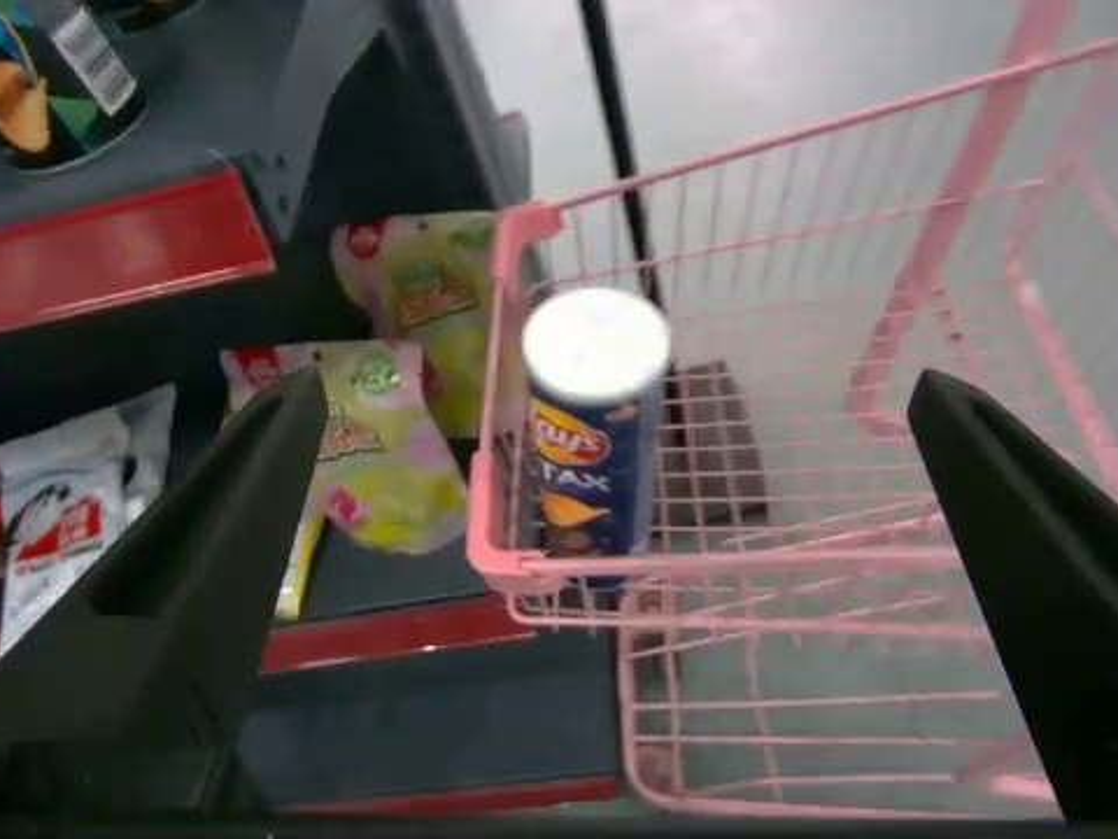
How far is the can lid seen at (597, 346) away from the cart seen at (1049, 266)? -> 1384 mm
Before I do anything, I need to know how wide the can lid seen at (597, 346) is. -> 68 mm
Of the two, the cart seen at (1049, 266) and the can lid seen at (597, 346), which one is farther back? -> the cart
